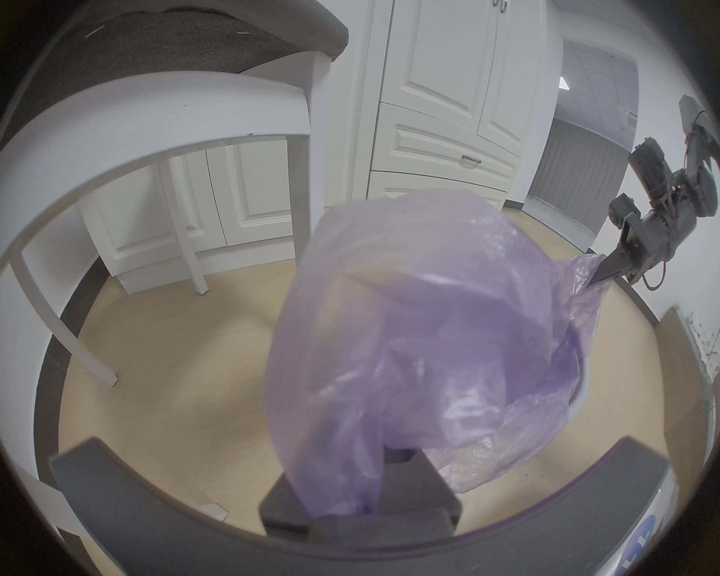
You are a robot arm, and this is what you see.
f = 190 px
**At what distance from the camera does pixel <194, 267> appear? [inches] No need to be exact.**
Approx. 15 in.

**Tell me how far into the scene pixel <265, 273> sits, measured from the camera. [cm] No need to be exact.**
Approx. 52 cm.

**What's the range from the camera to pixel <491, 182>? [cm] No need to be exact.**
Approx. 67 cm.

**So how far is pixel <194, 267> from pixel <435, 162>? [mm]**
Approx. 740 mm.

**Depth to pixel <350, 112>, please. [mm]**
Approx. 357 mm.

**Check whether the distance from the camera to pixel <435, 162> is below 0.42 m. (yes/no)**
No.

